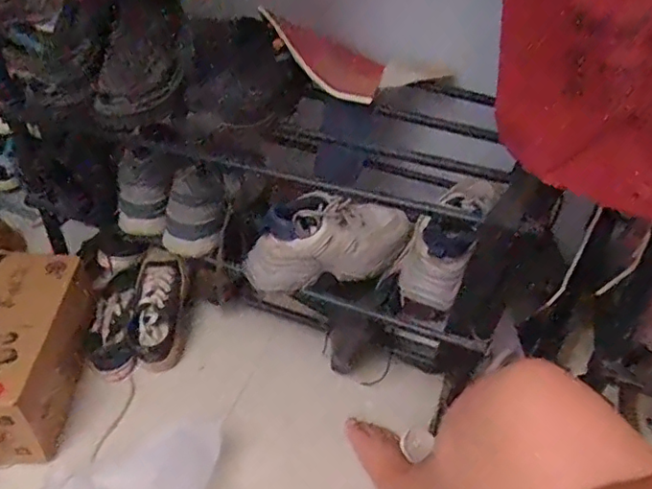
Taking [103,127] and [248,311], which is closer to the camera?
[103,127]

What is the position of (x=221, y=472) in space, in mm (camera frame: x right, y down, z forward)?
(-170, 373, 927)

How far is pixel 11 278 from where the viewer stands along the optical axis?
929 mm

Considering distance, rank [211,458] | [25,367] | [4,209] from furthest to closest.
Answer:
[4,209], [211,458], [25,367]

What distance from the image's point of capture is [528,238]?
2.410 ft

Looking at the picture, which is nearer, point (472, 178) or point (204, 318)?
point (472, 178)

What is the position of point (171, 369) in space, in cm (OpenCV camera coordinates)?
(-27.3, 22.1, 100.0)

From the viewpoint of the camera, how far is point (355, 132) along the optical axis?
0.820 metres

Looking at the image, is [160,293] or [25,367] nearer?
[25,367]

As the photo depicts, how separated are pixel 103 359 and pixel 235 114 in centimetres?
49.8

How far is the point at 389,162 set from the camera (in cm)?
81.2

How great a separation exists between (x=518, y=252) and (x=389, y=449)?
14.61 inches

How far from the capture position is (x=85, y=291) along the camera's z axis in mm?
1005

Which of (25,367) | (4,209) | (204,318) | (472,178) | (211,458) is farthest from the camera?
(4,209)

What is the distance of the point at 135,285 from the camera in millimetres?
1026

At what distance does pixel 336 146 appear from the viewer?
827 mm

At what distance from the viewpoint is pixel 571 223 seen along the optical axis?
675mm

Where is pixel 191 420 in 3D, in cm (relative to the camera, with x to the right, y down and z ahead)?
(-22.8, 29.8, 95.8)

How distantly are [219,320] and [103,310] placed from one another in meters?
0.206

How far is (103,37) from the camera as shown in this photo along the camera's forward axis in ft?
2.569

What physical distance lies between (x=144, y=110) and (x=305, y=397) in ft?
1.827

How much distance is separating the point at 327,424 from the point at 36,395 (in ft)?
1.557

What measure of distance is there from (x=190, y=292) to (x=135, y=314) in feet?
0.335
